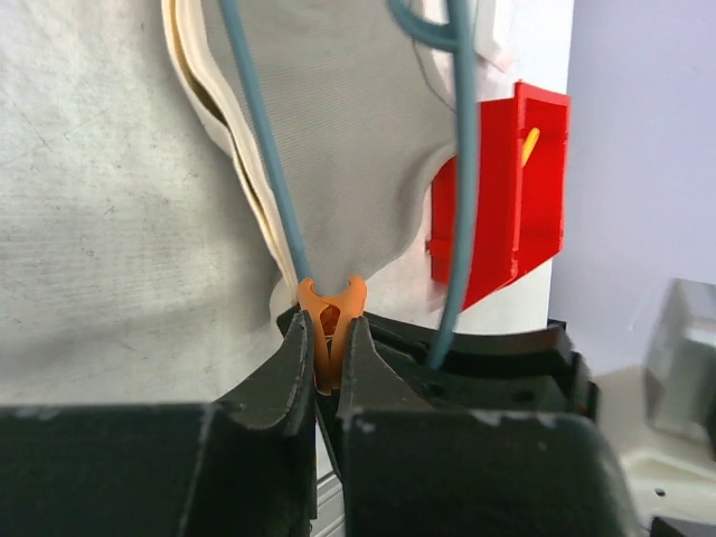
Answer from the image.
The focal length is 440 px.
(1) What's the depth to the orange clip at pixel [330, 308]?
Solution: 15.5 centimeters.
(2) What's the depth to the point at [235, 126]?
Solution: 18.9 centimeters.
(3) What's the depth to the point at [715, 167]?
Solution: 57.0 centimeters.
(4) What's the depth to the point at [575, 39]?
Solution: 65.5 centimeters.
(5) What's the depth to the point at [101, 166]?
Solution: 18.0 centimeters.
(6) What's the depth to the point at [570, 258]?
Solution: 70.0 centimeters.
